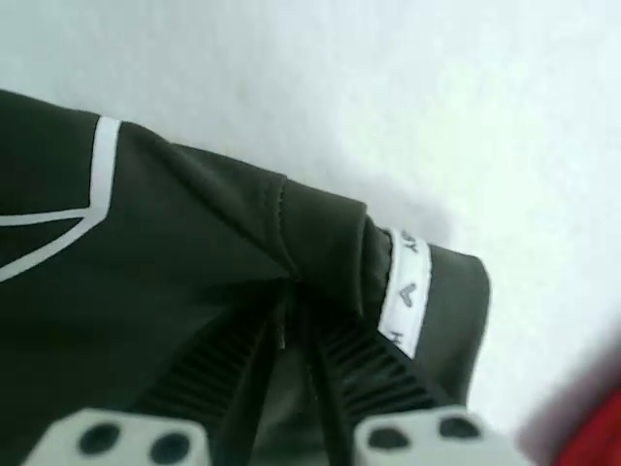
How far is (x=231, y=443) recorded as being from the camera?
83mm

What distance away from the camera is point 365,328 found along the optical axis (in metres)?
0.108

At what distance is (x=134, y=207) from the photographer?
0.387 feet

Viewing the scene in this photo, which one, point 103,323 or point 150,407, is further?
point 103,323

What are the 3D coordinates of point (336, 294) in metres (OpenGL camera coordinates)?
(0.004, -0.017, -0.120)

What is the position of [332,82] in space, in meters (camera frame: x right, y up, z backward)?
(0.003, 0.040, -0.115)

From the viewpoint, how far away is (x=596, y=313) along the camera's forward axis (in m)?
0.132

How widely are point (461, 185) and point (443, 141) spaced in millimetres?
13

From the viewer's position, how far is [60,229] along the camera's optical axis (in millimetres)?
118

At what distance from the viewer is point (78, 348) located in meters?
0.125

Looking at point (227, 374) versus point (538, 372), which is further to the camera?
point (538, 372)

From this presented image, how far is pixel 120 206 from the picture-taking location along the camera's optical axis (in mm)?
118

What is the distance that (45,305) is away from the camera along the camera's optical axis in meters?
0.121

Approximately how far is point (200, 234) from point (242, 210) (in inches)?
0.54

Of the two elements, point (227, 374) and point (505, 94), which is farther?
point (505, 94)

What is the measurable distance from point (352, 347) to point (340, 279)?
2.2 centimetres

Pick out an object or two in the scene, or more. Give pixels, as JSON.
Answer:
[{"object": "white label", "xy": [403, 292]}]

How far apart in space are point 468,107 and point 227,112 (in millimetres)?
64
